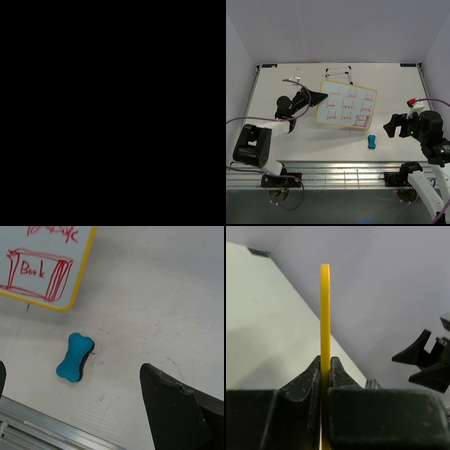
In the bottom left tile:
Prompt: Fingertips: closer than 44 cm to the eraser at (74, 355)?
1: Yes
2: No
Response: 1

